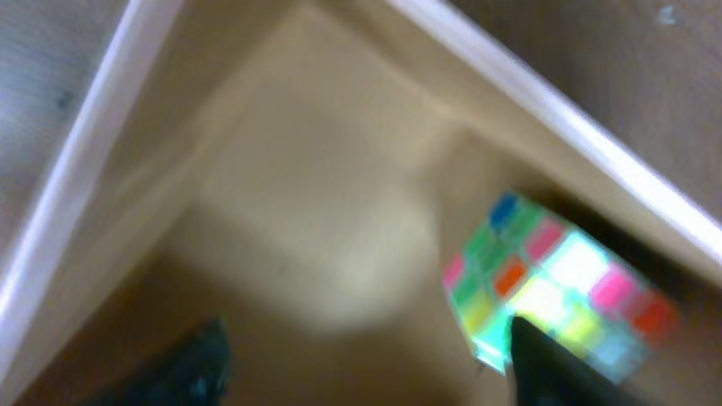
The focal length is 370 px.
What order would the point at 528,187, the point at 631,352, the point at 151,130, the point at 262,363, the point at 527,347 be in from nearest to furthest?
the point at 527,347
the point at 631,352
the point at 151,130
the point at 528,187
the point at 262,363

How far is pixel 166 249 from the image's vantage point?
18.8 centimetres

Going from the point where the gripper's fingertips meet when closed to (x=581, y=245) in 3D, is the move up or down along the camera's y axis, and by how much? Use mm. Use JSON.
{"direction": "up", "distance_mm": 20}

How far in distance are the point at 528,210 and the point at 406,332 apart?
3.74 inches

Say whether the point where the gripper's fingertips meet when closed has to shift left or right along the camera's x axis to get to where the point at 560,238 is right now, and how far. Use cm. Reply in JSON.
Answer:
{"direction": "right", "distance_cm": 7.2}

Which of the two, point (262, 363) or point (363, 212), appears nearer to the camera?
point (363, 212)

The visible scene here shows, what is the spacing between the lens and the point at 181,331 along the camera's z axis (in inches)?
7.80

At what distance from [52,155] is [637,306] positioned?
263 mm

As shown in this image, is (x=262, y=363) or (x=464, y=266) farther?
(x=262, y=363)

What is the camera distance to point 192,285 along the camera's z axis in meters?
0.194

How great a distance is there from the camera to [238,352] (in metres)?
0.206

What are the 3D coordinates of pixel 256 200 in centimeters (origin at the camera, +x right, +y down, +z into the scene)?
(-5.0, -0.1, 18.2)

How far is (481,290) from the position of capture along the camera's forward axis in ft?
0.513

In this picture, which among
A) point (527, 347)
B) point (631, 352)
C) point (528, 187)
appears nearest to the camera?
point (527, 347)

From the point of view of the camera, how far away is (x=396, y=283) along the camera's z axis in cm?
19.5

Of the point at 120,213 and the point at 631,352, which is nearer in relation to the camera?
the point at 631,352

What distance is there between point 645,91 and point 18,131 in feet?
0.975

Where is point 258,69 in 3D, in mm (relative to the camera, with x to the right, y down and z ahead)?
(-45, -60, 165)

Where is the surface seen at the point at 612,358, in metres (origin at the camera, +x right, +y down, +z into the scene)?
(0.097, 0.059, 0.138)

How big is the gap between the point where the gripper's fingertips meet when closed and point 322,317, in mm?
111

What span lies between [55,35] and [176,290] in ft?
0.431

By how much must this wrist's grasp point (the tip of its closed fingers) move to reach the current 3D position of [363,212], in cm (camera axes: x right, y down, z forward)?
(0.3, -2.9, 8.9)

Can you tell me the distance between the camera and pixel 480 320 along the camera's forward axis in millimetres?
147

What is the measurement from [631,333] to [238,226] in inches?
6.86

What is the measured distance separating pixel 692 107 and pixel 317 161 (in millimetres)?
179

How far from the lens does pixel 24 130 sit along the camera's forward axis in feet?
0.569

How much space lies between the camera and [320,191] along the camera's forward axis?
0.593 ft
